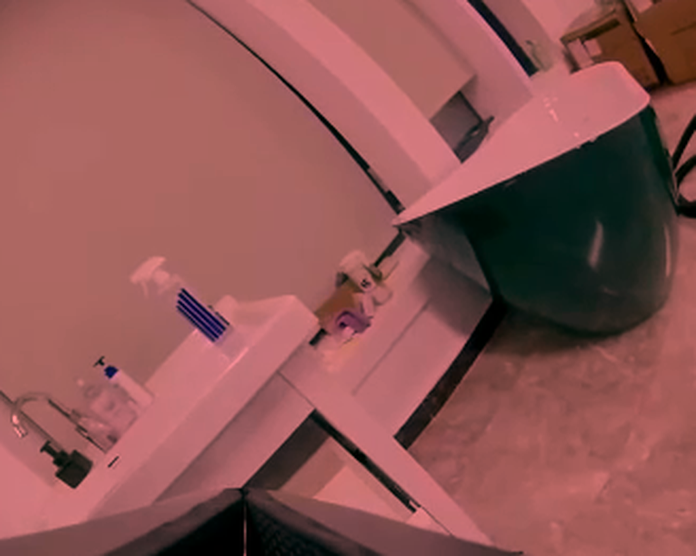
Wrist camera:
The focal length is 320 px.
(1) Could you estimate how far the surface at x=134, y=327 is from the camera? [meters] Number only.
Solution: 0.91
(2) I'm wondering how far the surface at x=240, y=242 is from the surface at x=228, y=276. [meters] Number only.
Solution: 0.13
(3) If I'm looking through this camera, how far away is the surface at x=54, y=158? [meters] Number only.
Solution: 0.84
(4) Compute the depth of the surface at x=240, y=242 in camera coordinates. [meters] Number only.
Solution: 1.11
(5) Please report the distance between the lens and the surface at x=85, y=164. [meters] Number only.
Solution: 0.89
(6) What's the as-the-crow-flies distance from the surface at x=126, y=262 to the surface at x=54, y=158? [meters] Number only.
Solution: 0.51
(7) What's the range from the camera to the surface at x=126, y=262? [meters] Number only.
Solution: 0.93
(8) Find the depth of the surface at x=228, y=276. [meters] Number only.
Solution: 1.08
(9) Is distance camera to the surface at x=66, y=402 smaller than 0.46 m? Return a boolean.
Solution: false
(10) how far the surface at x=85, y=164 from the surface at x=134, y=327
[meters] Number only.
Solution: 0.64
